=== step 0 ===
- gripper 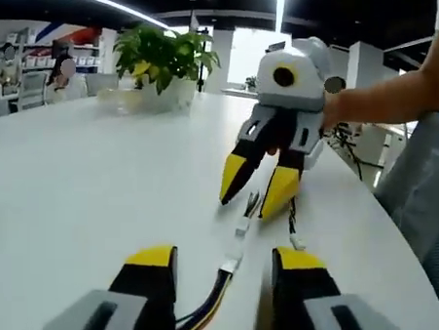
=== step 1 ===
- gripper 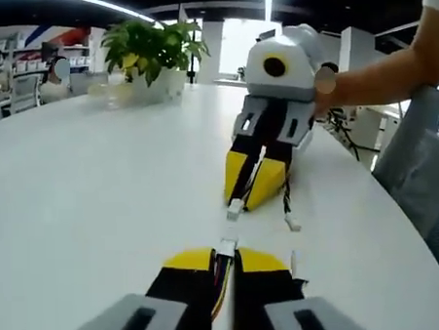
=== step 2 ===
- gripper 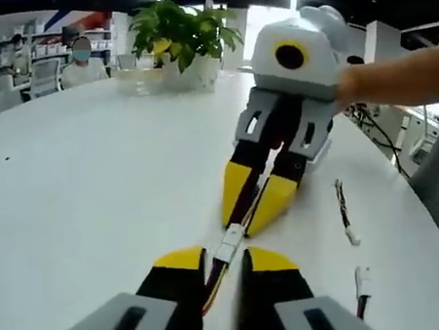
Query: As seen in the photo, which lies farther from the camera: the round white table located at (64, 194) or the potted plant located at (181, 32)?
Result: potted plant
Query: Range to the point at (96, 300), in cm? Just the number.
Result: 8.5
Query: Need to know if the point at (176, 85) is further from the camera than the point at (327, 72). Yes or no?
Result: yes
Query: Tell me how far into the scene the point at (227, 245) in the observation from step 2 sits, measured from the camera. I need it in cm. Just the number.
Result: 12.7
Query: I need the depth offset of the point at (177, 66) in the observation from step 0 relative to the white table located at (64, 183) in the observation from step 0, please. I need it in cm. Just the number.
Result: 41.0
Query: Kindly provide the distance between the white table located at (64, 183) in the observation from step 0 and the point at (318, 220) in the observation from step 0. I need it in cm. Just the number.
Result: 29.6
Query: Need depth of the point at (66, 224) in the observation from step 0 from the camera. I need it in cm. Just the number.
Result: 14.3
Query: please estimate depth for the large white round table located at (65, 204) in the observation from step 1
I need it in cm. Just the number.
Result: 15.1
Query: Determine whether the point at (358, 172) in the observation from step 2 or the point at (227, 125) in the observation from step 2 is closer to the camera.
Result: point at (358, 172) in the observation from step 2
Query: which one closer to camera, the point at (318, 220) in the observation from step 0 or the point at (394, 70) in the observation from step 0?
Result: point at (318, 220) in the observation from step 0
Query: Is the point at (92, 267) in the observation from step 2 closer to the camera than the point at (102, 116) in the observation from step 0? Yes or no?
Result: yes
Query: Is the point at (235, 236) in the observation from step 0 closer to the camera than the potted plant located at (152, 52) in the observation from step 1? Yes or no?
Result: yes
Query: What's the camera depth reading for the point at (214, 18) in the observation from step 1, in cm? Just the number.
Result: 475.7
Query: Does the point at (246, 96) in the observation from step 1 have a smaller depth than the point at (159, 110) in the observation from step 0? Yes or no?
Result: yes
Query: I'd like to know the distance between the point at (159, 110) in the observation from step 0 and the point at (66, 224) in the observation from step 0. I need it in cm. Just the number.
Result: 56.9
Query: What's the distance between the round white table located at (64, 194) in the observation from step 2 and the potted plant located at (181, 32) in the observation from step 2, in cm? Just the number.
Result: 54.5
